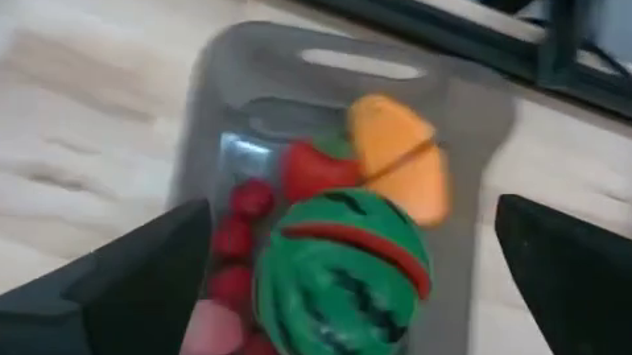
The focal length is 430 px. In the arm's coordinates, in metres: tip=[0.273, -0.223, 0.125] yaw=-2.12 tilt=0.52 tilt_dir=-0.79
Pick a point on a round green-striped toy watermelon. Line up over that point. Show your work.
Round green-striped toy watermelon: at (343, 275)
Spot straight below the gripper: (324, 209)
Offset right in the picture: about 0.006 m
Offset up in the picture: about -0.022 m
Picture right, in the arm's axes = (cos(yaw), sin(yaw)) = (cos(-2.12), sin(-2.12)) = (-0.522, -0.853)
Picture up, in the arm's axes = (-sin(yaw), cos(yaw)) = (0.853, -0.522)
Move = offset right * picture right + offset up * picture up = 0.006 * (-0.522, -0.853) + (-0.022) * (0.853, -0.522) = (-0.022, 0.006) m
Target = tip + move = (0.273, -0.223) + (-0.022, 0.006) = (0.251, -0.217) m
Distance to move = sqrt((-0.022)^2 + 0.006^2) = 0.023 m
Lined up already (within 0.02 m)? 0.023 >= 0.02, so no
